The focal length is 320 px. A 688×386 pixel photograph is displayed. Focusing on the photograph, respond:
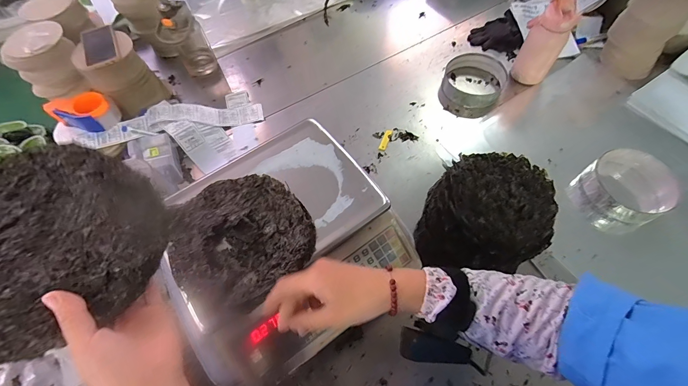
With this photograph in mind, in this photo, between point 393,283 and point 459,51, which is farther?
point 459,51

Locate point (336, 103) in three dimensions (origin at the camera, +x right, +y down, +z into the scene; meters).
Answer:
(-0.023, -0.284, 1.023)

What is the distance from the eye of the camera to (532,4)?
1238 mm

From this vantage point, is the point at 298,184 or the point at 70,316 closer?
the point at 70,316

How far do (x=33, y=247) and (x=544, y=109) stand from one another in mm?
1340

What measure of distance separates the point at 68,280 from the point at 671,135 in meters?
1.516

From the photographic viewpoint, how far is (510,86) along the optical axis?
3.502 ft

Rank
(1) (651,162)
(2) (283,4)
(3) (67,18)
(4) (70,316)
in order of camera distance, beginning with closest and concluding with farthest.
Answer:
(4) (70,316) < (1) (651,162) < (3) (67,18) < (2) (283,4)

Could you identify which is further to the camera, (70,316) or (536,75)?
(536,75)

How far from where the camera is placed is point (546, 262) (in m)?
0.758

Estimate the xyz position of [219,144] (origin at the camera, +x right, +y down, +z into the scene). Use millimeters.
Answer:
(-361, -140, 935)

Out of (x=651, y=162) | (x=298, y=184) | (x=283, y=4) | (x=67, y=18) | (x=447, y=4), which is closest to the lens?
(x=298, y=184)

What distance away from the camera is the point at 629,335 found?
257 millimetres

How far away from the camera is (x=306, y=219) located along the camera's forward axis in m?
0.482

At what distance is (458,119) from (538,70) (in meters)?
0.283

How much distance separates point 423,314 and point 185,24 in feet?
3.398

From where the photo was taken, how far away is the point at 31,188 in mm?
310

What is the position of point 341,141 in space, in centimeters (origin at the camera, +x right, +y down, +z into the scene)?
(-0.6, -15.3, 95.5)

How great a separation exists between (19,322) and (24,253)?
6.0 centimetres

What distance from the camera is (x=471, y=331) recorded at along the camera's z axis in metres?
0.328

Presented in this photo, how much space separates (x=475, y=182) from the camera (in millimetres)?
575

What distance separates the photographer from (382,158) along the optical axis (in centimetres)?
91.6

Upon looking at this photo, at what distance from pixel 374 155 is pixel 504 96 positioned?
51.8 centimetres
